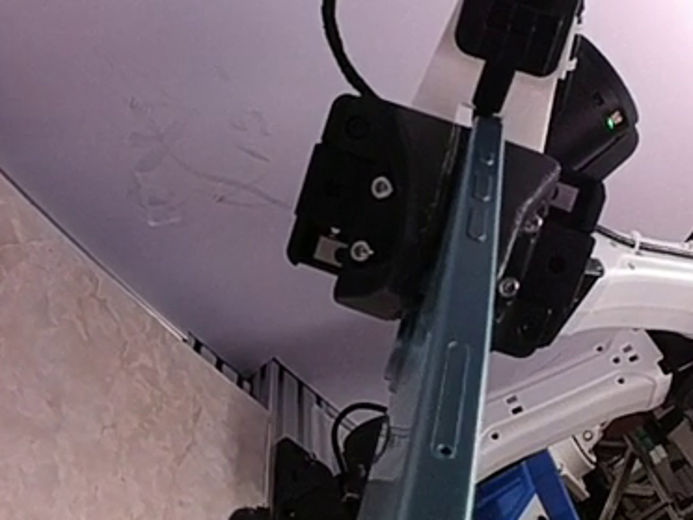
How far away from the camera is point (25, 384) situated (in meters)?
0.395

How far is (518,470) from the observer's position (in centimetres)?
78.7

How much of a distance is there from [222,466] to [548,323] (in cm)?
36.4

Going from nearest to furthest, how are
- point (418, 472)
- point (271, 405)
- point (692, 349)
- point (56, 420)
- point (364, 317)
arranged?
1. point (418, 472)
2. point (56, 420)
3. point (692, 349)
4. point (271, 405)
5. point (364, 317)

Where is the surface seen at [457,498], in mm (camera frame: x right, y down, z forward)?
(15, 32, 83)

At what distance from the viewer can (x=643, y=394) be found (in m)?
0.469

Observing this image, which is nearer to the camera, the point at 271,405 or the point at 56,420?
the point at 56,420

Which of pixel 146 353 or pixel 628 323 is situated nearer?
pixel 628 323

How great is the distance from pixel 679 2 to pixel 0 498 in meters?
0.684

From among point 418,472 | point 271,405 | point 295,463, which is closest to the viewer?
point 418,472

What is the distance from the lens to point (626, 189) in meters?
0.642

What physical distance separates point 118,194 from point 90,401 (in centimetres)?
24.2

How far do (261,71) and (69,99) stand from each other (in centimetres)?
18.3

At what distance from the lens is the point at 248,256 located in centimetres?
65.2

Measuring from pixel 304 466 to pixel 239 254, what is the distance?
21.7 centimetres

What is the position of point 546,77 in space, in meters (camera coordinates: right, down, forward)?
(0.063, -0.056, 0.194)

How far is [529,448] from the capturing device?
19.07 inches

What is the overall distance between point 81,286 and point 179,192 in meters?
0.147

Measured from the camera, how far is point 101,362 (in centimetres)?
47.5

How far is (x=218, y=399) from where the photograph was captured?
57.9cm

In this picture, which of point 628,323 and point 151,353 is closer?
point 628,323

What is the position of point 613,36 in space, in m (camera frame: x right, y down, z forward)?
(0.255, -0.208, 0.565)

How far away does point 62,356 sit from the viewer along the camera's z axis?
44.2cm
